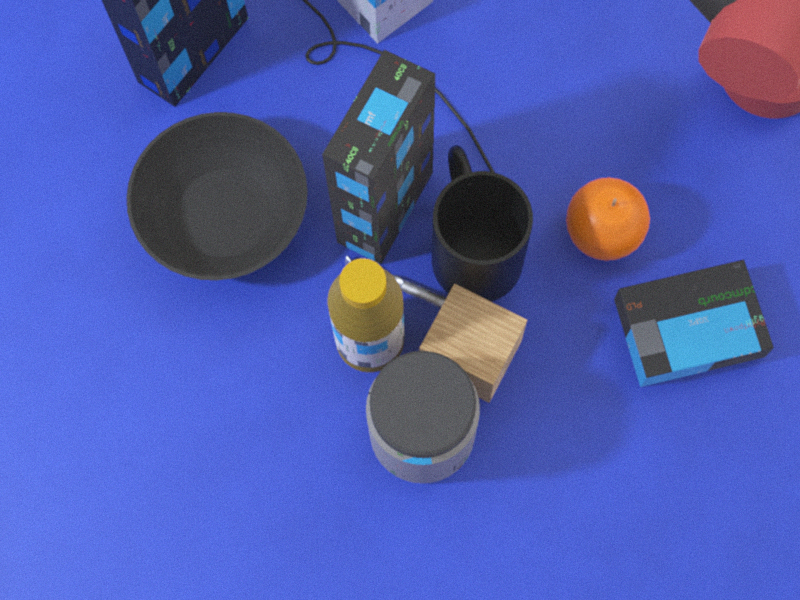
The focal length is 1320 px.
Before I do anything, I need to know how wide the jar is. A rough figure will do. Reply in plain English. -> Somewhere near 7 centimeters.
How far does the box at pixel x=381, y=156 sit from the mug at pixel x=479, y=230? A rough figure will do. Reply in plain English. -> Straight line: 18 centimeters.
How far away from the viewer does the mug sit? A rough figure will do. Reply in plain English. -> Depth: 100 centimeters.
